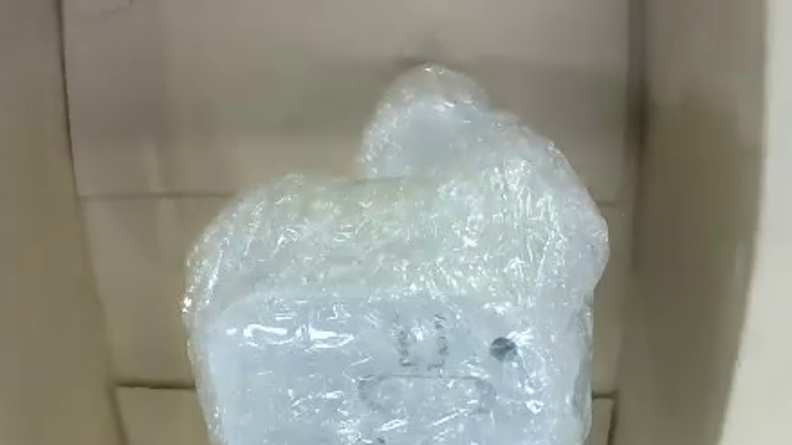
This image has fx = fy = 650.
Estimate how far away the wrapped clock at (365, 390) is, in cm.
13.0
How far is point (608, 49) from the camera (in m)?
0.228
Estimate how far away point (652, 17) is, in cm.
20.5
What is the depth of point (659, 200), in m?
0.220
